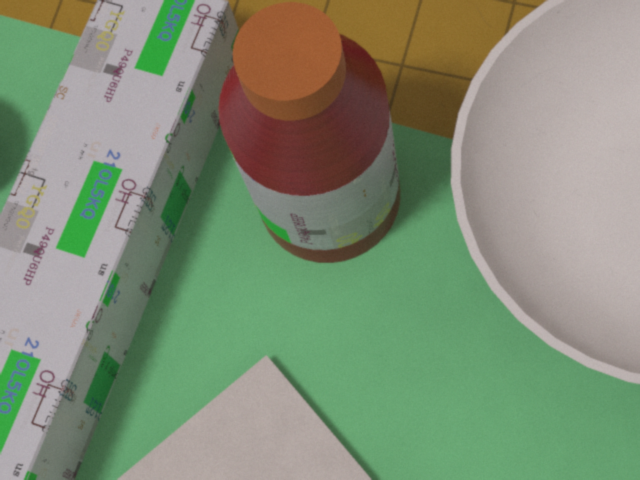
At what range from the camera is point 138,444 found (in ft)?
1.393

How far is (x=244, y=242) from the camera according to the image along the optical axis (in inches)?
17.49

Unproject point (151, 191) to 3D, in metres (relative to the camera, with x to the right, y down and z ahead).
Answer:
(-0.055, -0.016, 0.412)

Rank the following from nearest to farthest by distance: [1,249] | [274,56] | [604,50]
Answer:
1. [274,56]
2. [1,249]
3. [604,50]

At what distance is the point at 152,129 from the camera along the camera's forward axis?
415mm

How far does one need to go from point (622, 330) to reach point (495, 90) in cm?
8.9

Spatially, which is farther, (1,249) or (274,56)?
(1,249)

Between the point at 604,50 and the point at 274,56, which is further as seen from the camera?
the point at 604,50

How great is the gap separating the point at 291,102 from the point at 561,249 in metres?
0.131

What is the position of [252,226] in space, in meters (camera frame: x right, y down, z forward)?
(-0.024, -0.005, 0.446)

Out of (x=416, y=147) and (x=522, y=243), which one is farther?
(x=416, y=147)

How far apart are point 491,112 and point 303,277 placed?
0.086 metres

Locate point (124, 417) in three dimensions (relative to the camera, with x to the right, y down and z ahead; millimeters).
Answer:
(-67, 61, 428)

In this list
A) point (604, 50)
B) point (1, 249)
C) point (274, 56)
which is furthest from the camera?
point (604, 50)

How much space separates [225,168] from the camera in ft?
1.491

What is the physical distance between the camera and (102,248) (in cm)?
40.4

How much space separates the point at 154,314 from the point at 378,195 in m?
0.094

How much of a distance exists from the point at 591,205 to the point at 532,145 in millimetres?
29

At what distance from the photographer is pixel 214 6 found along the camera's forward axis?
1.404 ft

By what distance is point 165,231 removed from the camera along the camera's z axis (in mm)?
436

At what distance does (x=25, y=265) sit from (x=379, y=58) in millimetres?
151

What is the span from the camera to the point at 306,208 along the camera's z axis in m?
0.387

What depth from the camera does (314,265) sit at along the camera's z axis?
0.438 m
